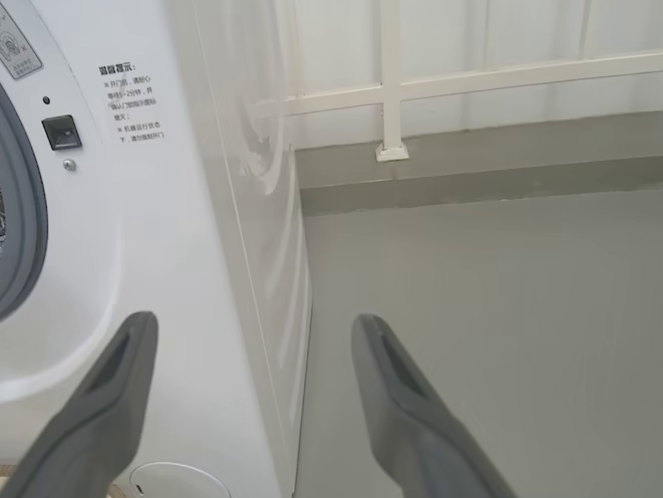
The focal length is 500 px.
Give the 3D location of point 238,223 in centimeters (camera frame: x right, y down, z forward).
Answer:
(-7.3, -1.9, 36.9)

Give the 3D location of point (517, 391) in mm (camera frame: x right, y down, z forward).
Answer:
(231, 182, 674)

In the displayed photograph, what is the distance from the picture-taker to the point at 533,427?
62.6 cm

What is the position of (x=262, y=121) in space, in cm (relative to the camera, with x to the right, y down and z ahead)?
(-7.1, -12.6, 48.5)

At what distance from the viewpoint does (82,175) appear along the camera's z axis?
31.5cm

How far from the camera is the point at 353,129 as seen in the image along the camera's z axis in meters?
1.163

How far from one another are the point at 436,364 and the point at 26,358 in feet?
1.734

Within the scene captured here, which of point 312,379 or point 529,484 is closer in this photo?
point 529,484

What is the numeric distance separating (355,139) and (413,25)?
26.7cm

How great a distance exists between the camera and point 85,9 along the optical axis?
24.5cm

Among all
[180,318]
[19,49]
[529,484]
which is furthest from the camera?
[529,484]

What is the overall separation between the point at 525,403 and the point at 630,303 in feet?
0.869

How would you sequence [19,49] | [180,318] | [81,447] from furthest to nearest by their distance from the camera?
[180,318]
[19,49]
[81,447]

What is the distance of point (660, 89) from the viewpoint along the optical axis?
1.187 meters

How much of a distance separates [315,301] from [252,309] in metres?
0.457

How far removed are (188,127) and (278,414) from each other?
1.025 ft

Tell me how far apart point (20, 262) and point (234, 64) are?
235 millimetres

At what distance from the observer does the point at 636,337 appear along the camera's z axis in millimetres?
738

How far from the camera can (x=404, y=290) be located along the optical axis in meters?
0.867

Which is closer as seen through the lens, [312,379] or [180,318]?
[180,318]

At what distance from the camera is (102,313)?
373 millimetres

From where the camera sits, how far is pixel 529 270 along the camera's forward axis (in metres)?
0.889

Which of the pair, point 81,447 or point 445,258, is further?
point 445,258
